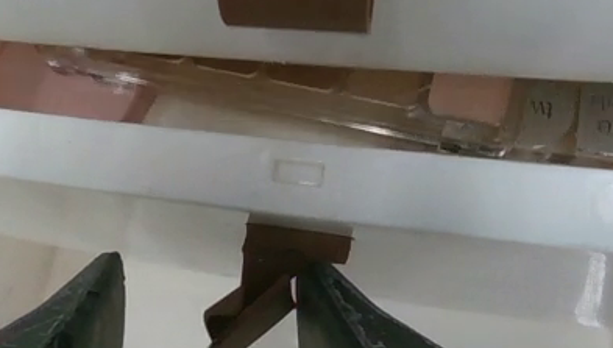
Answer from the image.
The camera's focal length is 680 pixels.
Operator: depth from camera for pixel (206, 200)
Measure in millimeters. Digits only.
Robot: 111
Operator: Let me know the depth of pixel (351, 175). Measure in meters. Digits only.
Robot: 0.110
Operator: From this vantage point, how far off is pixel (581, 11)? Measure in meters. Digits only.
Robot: 0.096
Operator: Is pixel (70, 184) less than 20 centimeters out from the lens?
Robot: yes
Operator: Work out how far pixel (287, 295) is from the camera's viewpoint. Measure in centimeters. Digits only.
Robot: 14.2
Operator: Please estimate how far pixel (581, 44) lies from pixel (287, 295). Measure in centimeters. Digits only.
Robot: 7.4
